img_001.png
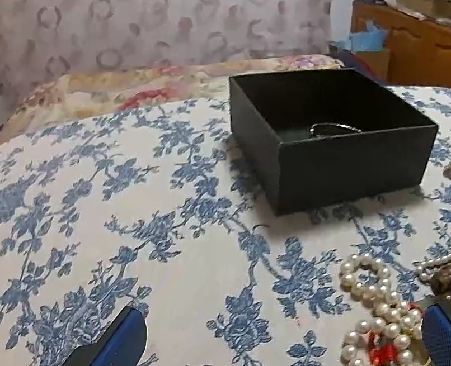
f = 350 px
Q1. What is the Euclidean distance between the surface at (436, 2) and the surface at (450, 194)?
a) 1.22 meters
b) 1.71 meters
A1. b

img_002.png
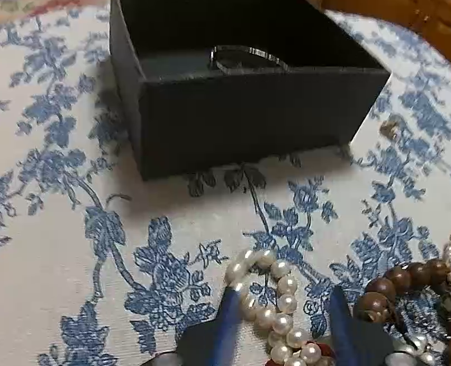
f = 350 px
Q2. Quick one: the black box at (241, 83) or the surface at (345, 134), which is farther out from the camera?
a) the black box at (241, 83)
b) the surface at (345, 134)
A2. b

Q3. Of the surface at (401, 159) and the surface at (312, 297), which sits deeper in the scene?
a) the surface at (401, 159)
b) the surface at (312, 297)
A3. a

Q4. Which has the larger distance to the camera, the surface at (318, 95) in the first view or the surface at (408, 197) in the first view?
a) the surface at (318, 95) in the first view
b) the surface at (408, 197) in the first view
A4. a

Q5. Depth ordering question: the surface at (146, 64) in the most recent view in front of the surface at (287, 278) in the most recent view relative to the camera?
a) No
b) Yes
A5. a

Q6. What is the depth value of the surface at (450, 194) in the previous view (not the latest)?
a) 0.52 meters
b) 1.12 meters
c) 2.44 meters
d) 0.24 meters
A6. d

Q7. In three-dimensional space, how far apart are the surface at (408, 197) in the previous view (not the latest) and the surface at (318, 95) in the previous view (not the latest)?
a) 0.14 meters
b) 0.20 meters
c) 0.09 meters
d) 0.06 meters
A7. a

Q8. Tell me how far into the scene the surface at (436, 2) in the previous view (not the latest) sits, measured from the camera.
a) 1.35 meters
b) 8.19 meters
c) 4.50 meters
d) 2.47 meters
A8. a

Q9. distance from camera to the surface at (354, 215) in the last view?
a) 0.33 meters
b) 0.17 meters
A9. b

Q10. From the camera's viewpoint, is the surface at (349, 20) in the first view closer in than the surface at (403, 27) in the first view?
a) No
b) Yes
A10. a

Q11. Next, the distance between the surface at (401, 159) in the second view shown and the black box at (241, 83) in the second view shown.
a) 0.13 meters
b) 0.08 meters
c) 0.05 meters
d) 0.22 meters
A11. a

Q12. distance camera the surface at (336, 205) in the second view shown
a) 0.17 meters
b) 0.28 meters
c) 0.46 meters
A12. a

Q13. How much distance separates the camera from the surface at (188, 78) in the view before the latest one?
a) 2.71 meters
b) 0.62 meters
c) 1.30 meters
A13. c

